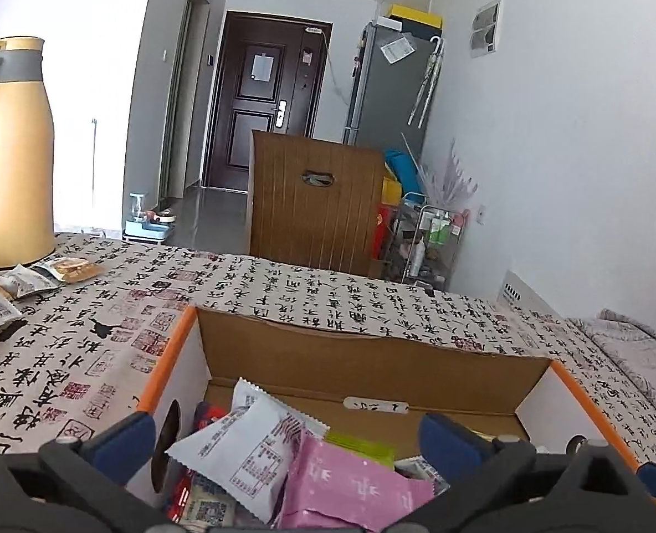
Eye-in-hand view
lens-to-spot at (428, 318) distance: 541 mm.
larger camera distance the spot at (496, 4) or the spot at (229, 107): The spot at (229, 107).
direct distance the spot at (4, 242)–the spot at (229, 107): 4356 mm.
real distance the spot at (131, 296) to the spot at (113, 378): 154 mm.
depth reading for the spot at (113, 378): 293 mm.
nearer to lens (the spot at (290, 178) / the spot at (4, 242)): The spot at (4, 242).
spatial distance the spot at (290, 178) to the spot at (428, 318): 673 mm.
the spot at (131, 296) depth value: 429 mm.
